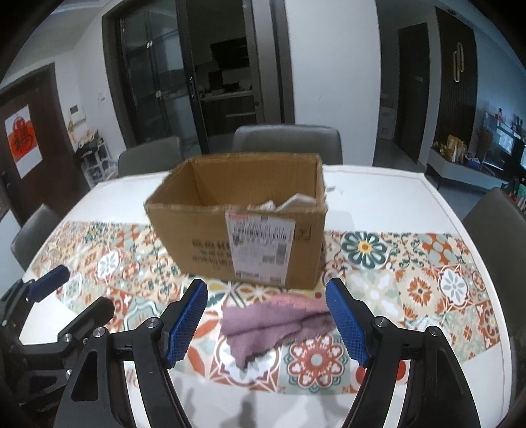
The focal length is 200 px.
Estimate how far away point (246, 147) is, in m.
0.64
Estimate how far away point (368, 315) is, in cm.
7.8
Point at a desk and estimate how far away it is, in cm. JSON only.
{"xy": [411, 197], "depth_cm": 43.5}
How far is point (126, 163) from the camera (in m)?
0.71
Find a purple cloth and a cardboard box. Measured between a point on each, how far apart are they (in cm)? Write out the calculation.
Purple cloth: at (273, 320), depth ≈ 23.3 cm
Cardboard box: at (240, 226), depth ≈ 21.7 cm
Offset across the image ≈ 12.1 cm
Depth offset = 23.3 - 21.7 = 1.6 cm
Total distance = sqrt(offset across the image^2 + depth offset^2) = sqrt(12.1^2 + 1.6^2) = 12.2 cm
